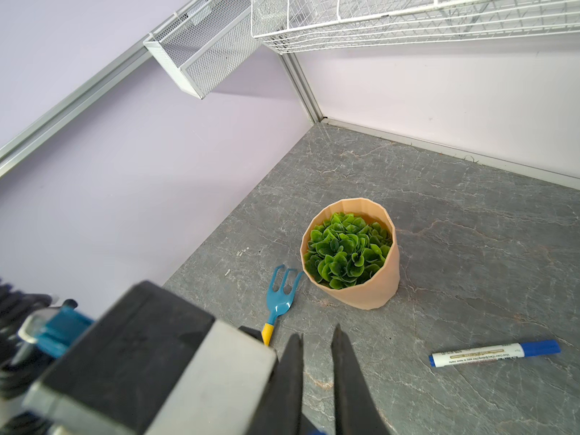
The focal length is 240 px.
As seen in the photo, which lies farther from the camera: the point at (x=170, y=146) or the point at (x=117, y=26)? point at (x=170, y=146)
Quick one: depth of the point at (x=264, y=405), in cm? 6.3
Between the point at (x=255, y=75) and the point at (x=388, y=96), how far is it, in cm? 36.3
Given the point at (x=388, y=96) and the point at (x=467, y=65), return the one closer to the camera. point at (x=467, y=65)
